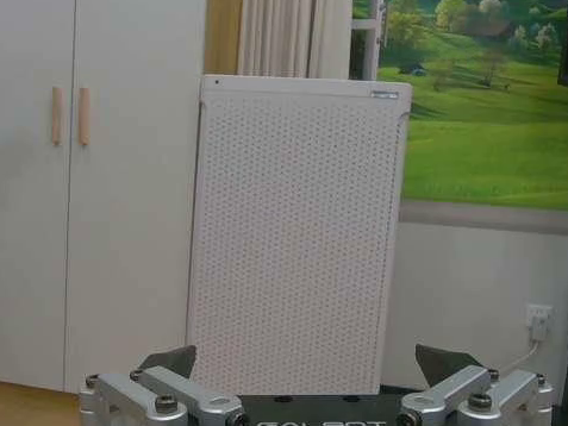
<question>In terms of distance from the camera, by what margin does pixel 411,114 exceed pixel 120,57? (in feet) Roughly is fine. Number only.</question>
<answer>1</answer>
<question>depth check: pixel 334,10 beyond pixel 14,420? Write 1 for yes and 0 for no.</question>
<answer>1</answer>
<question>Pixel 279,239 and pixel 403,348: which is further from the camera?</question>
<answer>pixel 403,348</answer>
